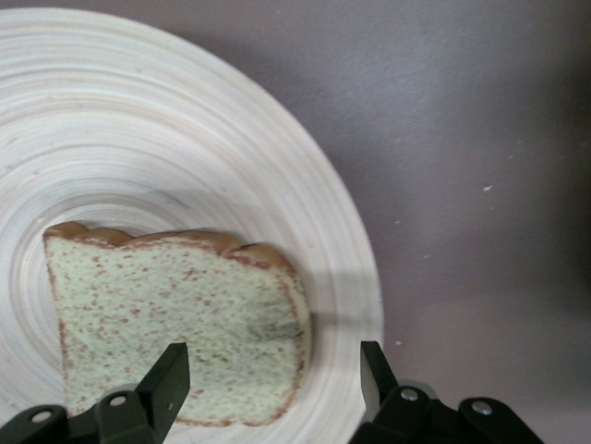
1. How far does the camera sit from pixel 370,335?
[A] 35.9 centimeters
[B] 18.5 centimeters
B
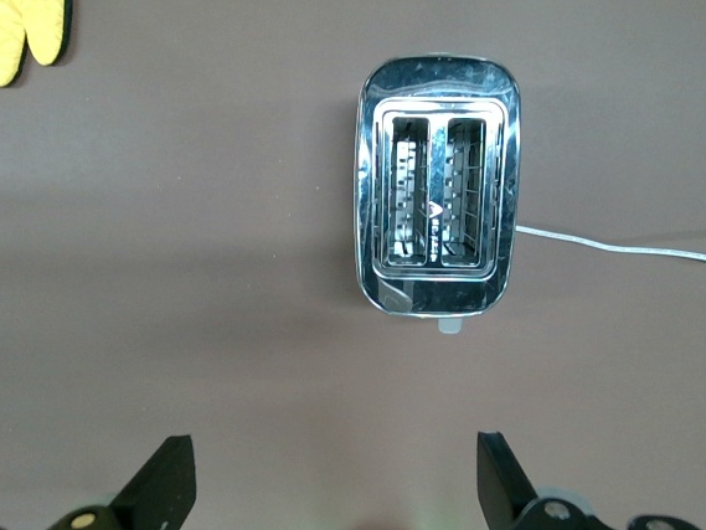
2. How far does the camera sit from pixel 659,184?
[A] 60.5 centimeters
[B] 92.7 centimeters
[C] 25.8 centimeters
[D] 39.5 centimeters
A
